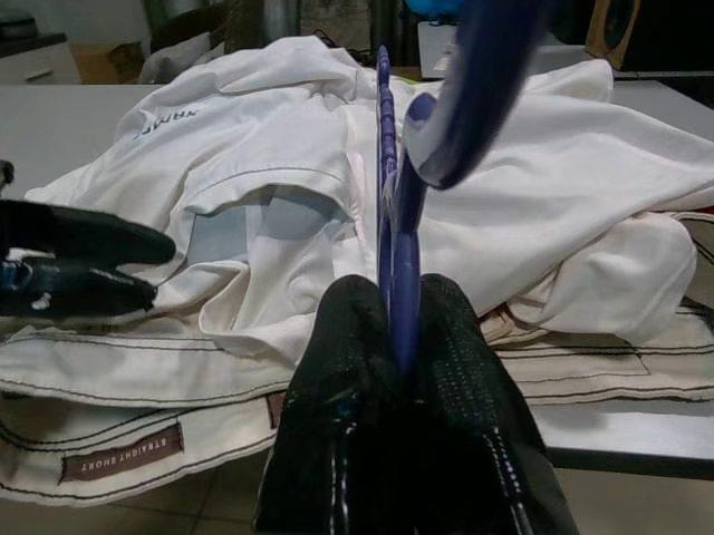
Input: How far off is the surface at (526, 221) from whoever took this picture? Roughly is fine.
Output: 23 centimeters
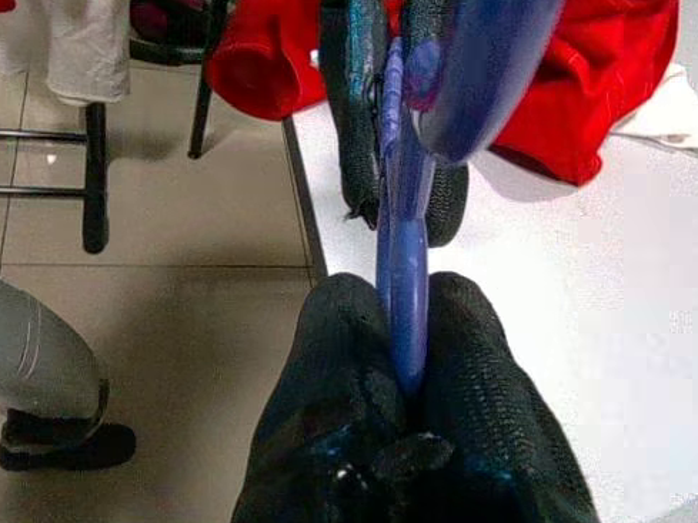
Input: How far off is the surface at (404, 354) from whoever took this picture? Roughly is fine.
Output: 7 centimeters
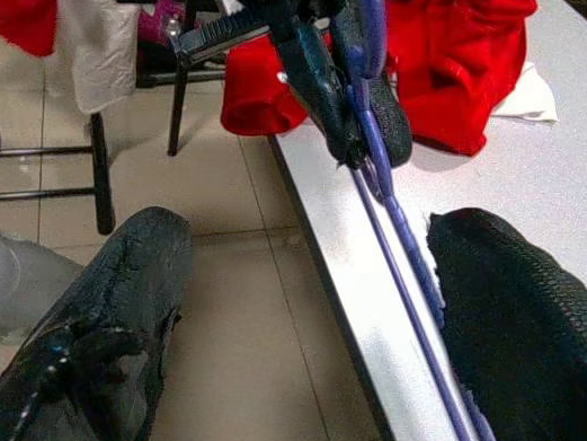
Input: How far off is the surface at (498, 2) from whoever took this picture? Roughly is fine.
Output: 46 centimeters
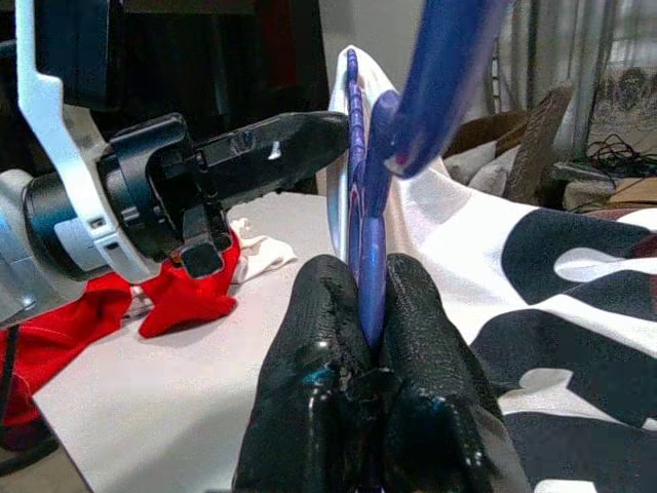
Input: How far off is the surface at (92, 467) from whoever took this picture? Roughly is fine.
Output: 32 centimeters
